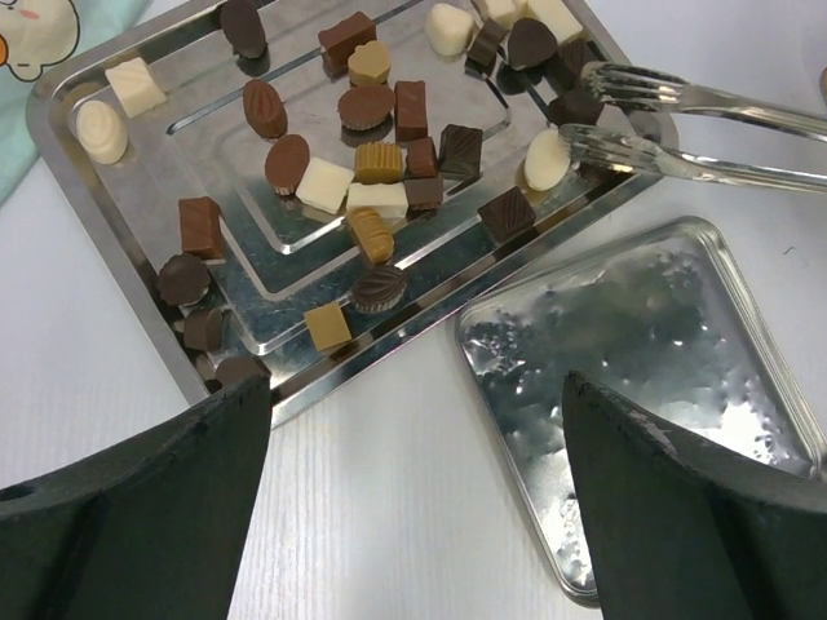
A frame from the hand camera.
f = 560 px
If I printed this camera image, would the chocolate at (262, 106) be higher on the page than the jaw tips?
Yes
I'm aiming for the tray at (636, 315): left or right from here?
Right
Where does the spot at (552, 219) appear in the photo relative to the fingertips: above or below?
Above
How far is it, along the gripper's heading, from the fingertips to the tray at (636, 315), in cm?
13.6 centimeters
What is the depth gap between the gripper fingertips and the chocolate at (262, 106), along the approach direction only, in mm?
231 millimeters
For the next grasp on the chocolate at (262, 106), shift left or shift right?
Left
